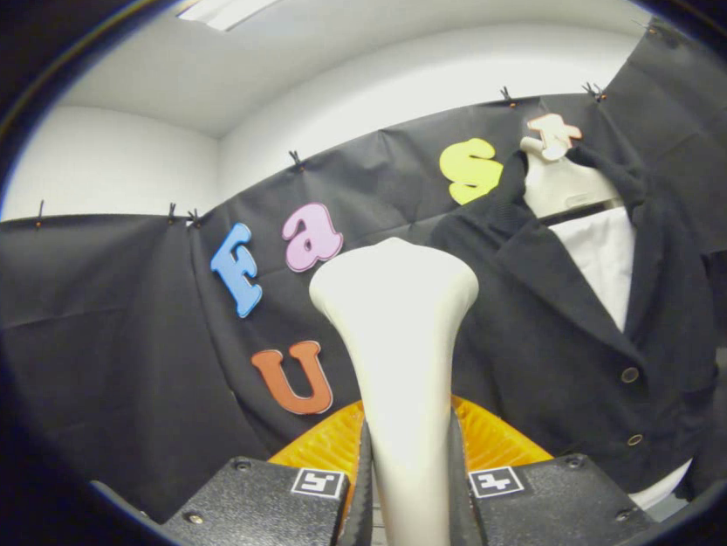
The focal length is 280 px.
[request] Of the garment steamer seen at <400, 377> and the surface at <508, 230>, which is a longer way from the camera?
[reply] The surface at <508, 230>.
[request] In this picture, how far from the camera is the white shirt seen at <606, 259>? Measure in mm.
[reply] 239 millimeters.
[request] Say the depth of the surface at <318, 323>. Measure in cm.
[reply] 85.2 centimeters.
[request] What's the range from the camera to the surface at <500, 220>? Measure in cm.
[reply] 30.0 centimeters.
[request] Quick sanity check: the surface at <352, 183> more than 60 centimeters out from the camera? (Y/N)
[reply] Y.
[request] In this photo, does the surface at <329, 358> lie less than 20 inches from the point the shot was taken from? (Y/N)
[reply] N.
